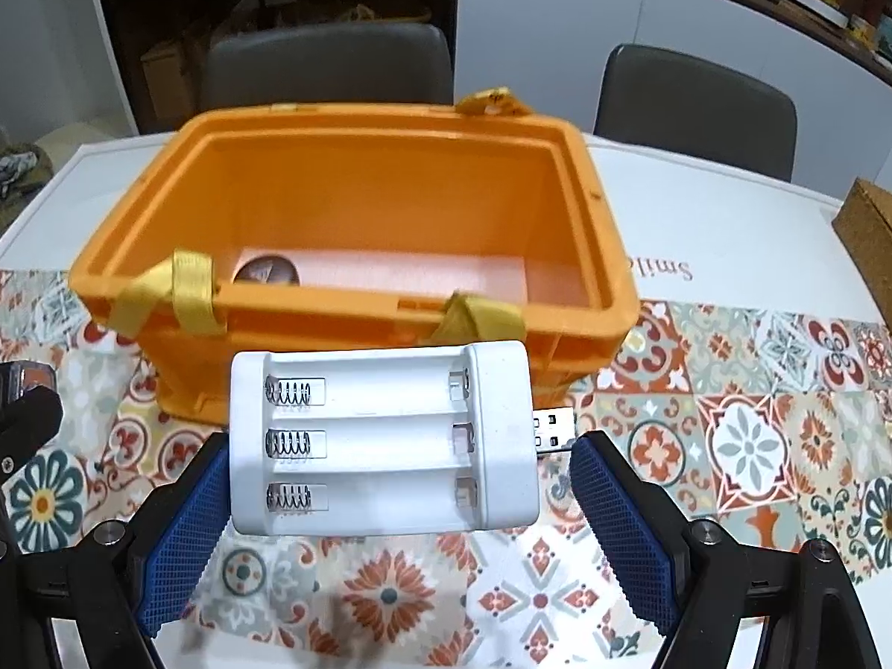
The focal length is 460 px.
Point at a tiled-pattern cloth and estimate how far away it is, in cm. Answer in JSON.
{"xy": [744, 442], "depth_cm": 28.5}
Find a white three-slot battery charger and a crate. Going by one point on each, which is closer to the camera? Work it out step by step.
White three-slot battery charger: pixel (386, 442), depth ≈ 10.9 cm
Crate: pixel (580, 327), depth ≈ 18.0 cm
Comparison: 10.9 < 18.0
Closer: white three-slot battery charger
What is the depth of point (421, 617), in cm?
22.7
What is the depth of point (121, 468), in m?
0.280
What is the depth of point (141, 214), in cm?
25.4
